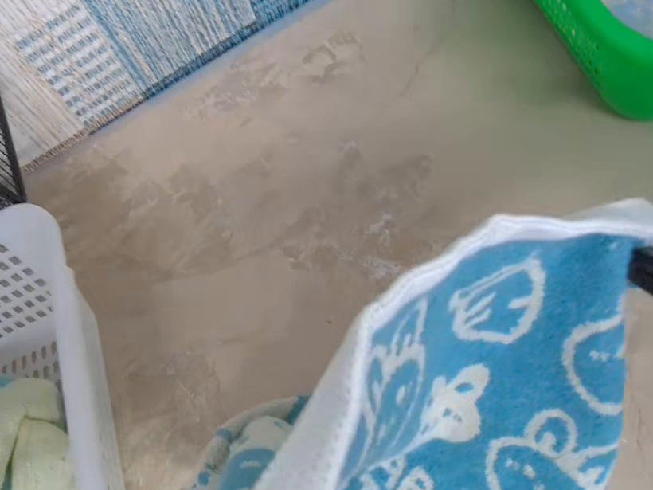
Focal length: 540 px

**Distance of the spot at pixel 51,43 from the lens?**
The depth is 441 millimeters.

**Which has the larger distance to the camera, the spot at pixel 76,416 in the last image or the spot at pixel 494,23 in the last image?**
The spot at pixel 494,23 in the last image is further away.

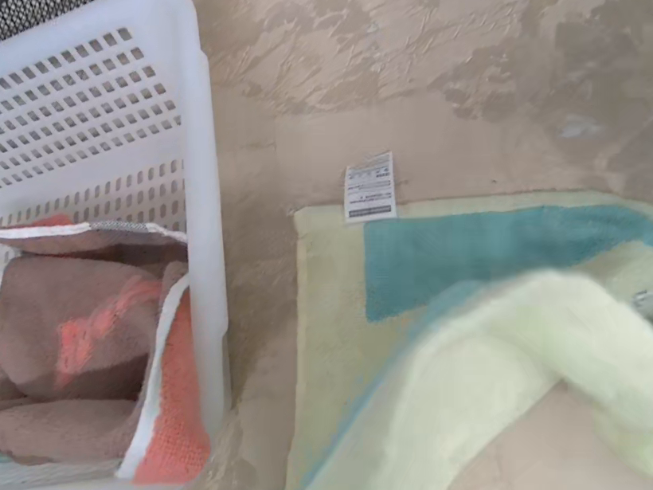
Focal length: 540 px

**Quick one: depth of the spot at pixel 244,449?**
Roughly 309 millimeters.

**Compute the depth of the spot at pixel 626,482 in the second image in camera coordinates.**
I'd say 264 millimeters.

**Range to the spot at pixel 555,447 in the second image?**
274 millimeters from the camera.

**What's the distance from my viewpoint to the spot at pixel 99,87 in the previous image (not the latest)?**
The spot at pixel 99,87 in the previous image (not the latest) sits about 492 millimeters away.

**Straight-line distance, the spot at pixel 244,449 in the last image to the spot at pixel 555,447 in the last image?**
They're about 164 millimeters apart.

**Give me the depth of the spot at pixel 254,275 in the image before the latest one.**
Approximately 405 millimeters.

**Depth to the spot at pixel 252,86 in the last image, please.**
I'd estimate 393 millimeters.

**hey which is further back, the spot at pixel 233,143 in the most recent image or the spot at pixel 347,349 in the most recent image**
The spot at pixel 233,143 in the most recent image, by depth.

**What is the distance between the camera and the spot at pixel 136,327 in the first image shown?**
It's roughly 405 millimeters from the lens.

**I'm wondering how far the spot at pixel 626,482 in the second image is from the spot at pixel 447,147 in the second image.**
roughly 186 millimeters

